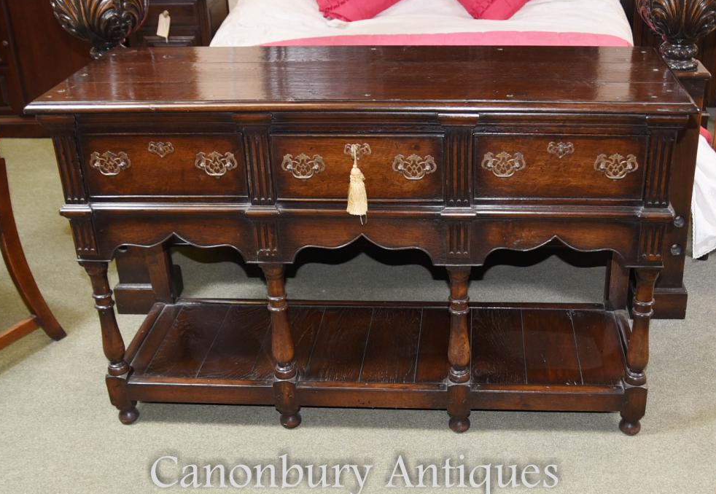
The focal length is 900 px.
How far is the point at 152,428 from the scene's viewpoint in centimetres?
251

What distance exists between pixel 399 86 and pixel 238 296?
1.29m

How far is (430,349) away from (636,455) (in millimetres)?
613

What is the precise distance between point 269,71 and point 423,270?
1.21 meters

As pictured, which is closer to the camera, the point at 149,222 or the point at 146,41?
the point at 149,222

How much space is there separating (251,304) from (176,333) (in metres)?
0.25

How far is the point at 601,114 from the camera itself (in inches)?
77.9

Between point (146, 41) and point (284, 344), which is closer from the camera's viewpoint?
point (284, 344)

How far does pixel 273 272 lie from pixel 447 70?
0.68 m

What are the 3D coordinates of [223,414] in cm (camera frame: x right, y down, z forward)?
(-38, 48, 255)

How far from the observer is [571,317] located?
105 inches

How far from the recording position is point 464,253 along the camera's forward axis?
2.17 metres

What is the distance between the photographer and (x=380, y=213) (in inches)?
83.6

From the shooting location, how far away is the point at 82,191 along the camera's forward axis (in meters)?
2.21

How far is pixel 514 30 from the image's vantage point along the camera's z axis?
3.48 metres

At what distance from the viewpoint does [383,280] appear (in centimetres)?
326

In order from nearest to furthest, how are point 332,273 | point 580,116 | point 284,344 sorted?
point 580,116 → point 284,344 → point 332,273

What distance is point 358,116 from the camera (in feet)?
6.70

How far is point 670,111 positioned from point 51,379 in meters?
1.94

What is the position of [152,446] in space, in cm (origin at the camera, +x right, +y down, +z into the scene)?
(-56, 54, 243)

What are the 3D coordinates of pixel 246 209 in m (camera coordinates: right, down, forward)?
(-0.27, -0.09, 2.16)

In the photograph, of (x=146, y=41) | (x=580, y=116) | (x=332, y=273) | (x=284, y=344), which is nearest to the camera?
(x=580, y=116)

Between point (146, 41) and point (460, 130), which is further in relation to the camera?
point (146, 41)
